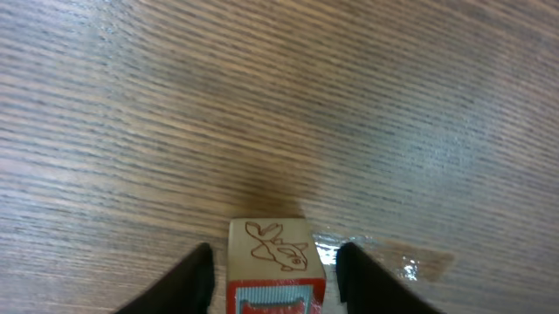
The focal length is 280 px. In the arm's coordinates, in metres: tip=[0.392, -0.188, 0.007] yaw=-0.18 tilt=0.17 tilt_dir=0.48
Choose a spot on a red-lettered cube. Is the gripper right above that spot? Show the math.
Red-lettered cube: at (272, 249)
Spot straight below the gripper: (277, 257)
Offset right in the picture ≈ -0.002 m
Offset up in the picture ≈ 0.004 m
Picture right, in the arm's axes = (cos(yaw), sin(yaw)) = (cos(-0.18), sin(-0.18)) = (0.984, -0.179)
Picture up, in the arm's axes = (-sin(yaw), cos(yaw)) = (0.179, 0.984)
Move = offset right × picture right + offset up × picture up = -0.002 × (0.984, -0.179) + 0.004 × (0.179, 0.984) = (-0.001, 0.004) m
Target = tip + move = (0.392, -0.188) + (-0.001, 0.004) = (0.391, -0.184) m
Length of the move = √((-0.001)² + 0.004²) = 0.004 m
Lined up (within 0.02 m)? 0.004 < 0.02, so yes
